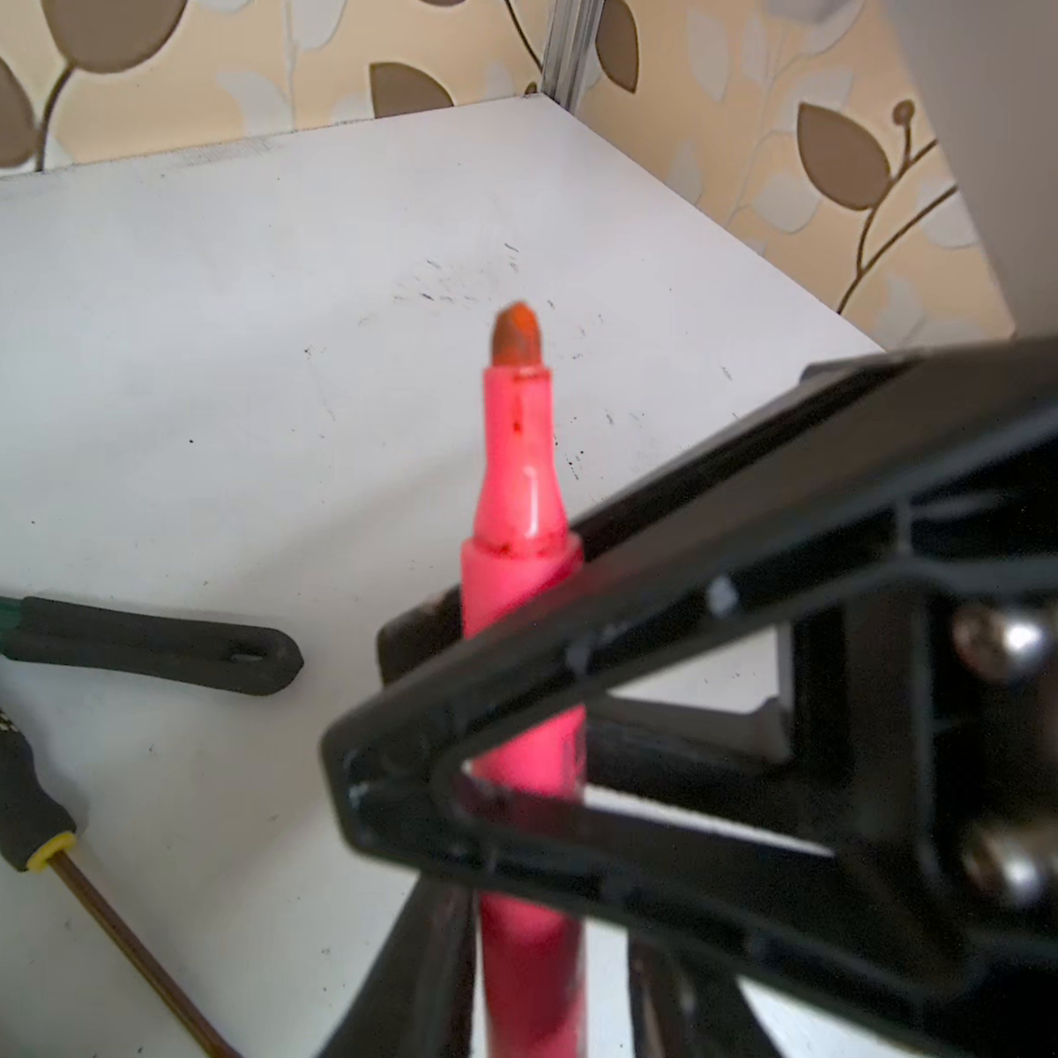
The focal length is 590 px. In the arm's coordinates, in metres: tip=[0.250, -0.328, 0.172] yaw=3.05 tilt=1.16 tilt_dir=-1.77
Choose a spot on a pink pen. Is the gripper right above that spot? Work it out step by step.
Pink pen: at (524, 548)
Spot straight below the gripper: (551, 870)
Offset right in the picture: about -0.016 m
Offset up in the picture: about 0.021 m
Picture right, in the arm's axes = (cos(yaw), sin(yaw)) = (cos(3.05), sin(3.05)) = (-0.996, 0.091)
Picture up, in the arm's axes = (-sin(yaw), cos(yaw)) = (-0.091, -0.996)
Move = offset right * picture right + offset up * picture up = -0.016 * (-0.996, 0.091) + 0.021 * (-0.091, -0.996) = (0.014, -0.022) m
Goal = tip + move = (0.250, -0.328) + (0.014, -0.022) = (0.264, -0.350) m
Length of the move = sqrt(0.014^2 + (-0.022)^2) = 0.026 m
Lined up (within 0.02 m)? 0.026 >= 0.02, so no
